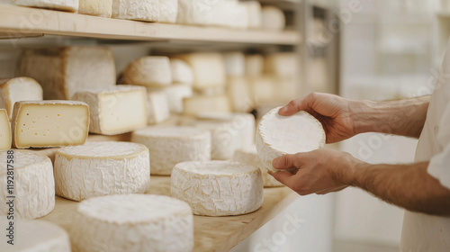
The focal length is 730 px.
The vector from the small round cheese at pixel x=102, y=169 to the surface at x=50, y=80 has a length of 30.4 cm.
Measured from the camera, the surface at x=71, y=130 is 122.2 cm away.
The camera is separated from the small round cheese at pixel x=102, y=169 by 114.0 cm.
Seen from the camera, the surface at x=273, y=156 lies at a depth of 113.3 cm.
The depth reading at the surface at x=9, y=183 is 102.3 cm.
